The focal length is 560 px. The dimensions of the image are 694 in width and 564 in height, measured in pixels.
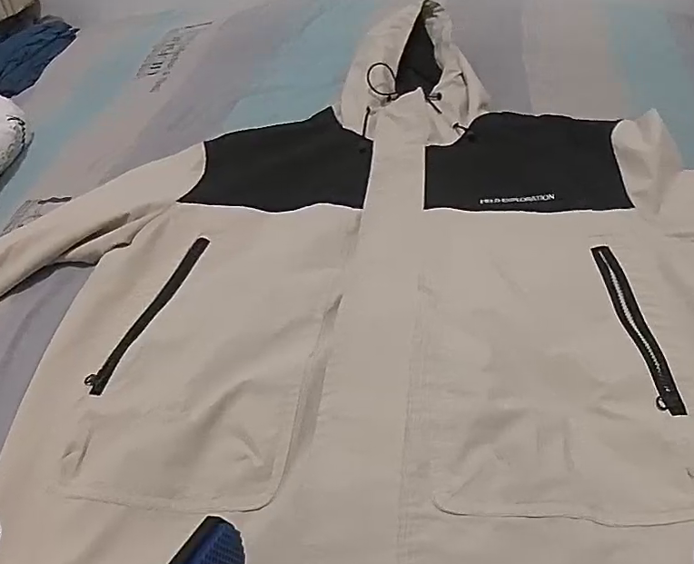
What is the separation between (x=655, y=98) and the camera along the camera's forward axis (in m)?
0.722

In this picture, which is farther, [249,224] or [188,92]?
[188,92]

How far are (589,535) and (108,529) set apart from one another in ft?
0.966

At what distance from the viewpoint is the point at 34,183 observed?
0.733m

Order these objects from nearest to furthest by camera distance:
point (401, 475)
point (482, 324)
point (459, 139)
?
point (401, 475)
point (482, 324)
point (459, 139)

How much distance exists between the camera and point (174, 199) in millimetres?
594

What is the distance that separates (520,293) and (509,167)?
198mm

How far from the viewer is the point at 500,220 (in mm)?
493

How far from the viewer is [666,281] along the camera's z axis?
393 millimetres

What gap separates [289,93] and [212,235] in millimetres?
354

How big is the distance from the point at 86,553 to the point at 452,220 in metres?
0.399

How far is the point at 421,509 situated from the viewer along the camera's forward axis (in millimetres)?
291

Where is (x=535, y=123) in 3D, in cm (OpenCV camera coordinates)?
(20.8, -18.9, 61.1)

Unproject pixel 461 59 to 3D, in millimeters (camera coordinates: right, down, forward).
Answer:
(140, -309, 725)

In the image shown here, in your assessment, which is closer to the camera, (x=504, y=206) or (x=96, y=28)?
(x=504, y=206)

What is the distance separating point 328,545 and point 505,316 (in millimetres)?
206

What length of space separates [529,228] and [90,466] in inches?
15.89

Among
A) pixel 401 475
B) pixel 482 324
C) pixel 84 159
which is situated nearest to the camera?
pixel 401 475

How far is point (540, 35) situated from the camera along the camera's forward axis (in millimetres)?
871

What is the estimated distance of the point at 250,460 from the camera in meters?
0.336

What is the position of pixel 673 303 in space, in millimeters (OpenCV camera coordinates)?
(243, 11, 374)

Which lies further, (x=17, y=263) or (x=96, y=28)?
(x=96, y=28)

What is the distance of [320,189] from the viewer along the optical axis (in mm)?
577
